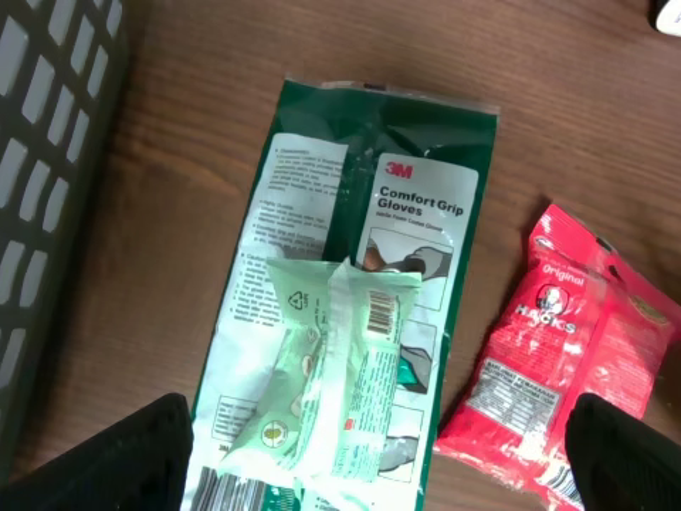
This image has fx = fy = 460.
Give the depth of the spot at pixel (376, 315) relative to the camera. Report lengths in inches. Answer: I'd say 9.3in.
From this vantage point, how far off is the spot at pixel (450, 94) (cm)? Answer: 31.3cm or so.
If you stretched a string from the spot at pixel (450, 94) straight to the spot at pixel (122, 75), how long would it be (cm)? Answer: roughly 21.3cm
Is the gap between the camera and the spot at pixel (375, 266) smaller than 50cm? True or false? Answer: true
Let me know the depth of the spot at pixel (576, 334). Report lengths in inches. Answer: Depth: 9.8in.
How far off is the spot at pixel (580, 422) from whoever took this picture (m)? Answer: 0.087m or so.
